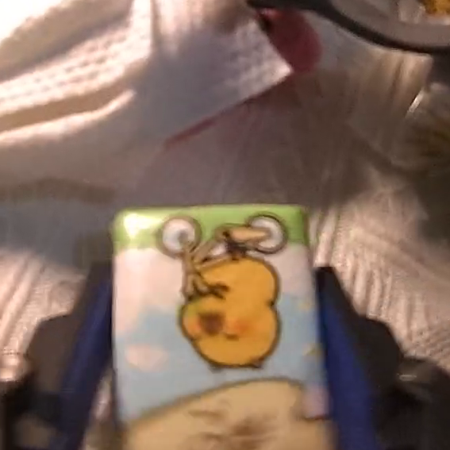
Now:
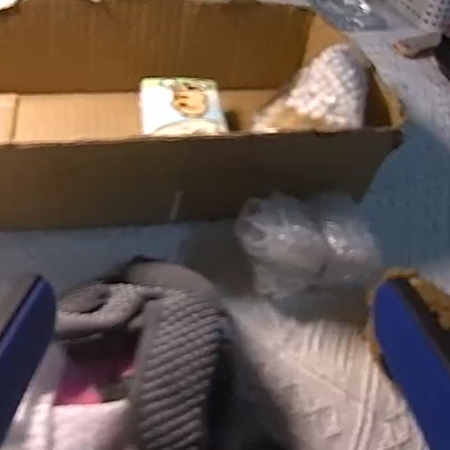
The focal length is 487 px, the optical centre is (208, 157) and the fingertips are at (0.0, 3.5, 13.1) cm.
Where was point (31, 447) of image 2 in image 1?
[134, 19]
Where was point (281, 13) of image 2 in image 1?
out of view
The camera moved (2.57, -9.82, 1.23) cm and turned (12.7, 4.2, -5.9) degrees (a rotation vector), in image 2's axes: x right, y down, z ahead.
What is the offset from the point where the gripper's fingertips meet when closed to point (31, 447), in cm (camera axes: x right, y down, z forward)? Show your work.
In image 1: (134, 19)
Lens distortion: too large to triangulate
Depth by eye ≈ 11.9 cm
Right of the camera ≈ -5.3 cm
Down from the camera ≈ 8.6 cm
From the fingertips = (right, down, depth) − fingertips = (-5.3, 8.6, 11.9) − (0.0, 3.5, 13.1) = (-5.3, 5.1, -1.2) cm
Would the fingertips close on that exact spot? no
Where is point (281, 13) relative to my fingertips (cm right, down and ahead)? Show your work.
In image 1: out of view, so can't triangulate
Depth by eye ≈ 31.5 cm
Right of the camera ≈ 4.9 cm
Down from the camera ≈ -9.6 cm
From the fingertips = (right, down, depth) − fingertips = (4.9, -9.6, 31.5) − (0.0, 3.5, 13.1) = (4.9, -13.1, 18.4) cm
Would the fingertips close on that exact spot? no
